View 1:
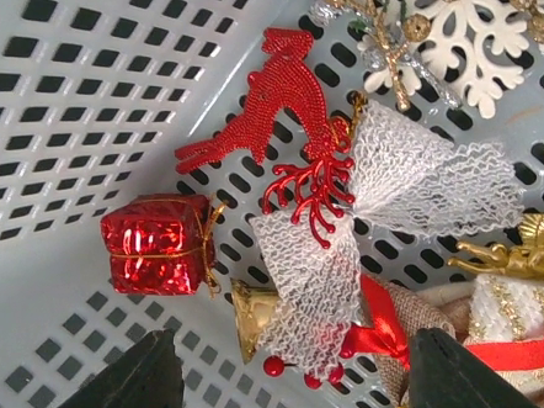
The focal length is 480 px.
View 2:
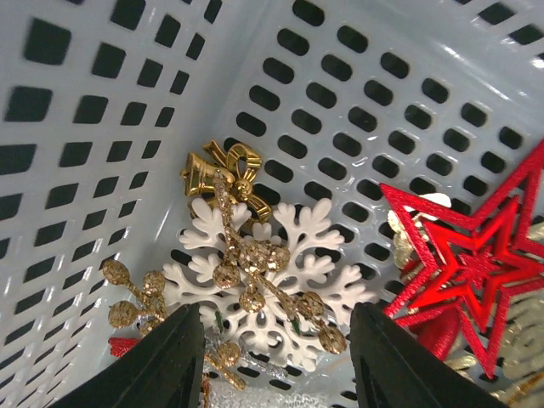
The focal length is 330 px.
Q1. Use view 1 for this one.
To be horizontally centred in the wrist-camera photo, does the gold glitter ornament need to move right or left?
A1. left

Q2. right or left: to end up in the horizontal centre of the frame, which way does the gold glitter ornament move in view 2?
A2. right

